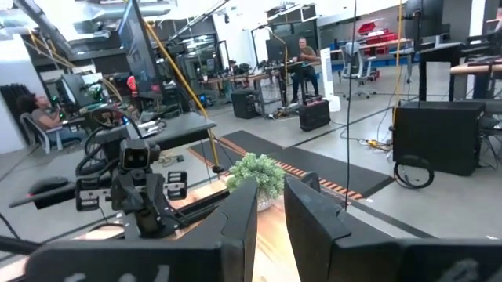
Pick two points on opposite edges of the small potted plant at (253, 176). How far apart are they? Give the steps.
Real size ≈ 13.7 cm
Endpoints: (235, 164), (279, 195)
Apparent size = sqrt((279 - 235)^2 + (195 - 164)^2) = 54 px
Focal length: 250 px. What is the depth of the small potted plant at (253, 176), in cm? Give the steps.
Depth = focal length * real size / apparent size = 250 * 13.7 / 54 = 63.4 cm
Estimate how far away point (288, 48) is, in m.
4.333
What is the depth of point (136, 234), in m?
0.613
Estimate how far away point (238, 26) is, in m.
5.327
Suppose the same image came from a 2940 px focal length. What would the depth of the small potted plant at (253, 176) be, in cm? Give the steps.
Depth = focal length * real size / apparent size = 2940 * 13.7 / 54 = 745.9 cm
